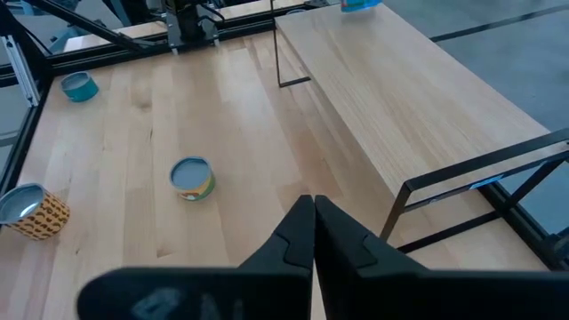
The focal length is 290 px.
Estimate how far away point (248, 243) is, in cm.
40.3
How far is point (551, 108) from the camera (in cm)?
178.2
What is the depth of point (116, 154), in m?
0.525
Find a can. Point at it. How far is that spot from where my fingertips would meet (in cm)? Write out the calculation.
Where the fingertips would meet: pixel (310, 207), depth ≈ 10.9 cm
Can: pixel (34, 212), depth ≈ 39.2 cm
Forward = object depth - fingertip depth = 39.2 - 10.9 = 28.3 cm
Right of the fingertips ≈ -35.6 cm
Down from the fingertips ≈ 5.7 cm
Total distance = sqrt(forward^2 + right^2 + down^2) = sqrt(28.3^2 + (-35.6)^2 + 5.7^2) = 45.8 cm
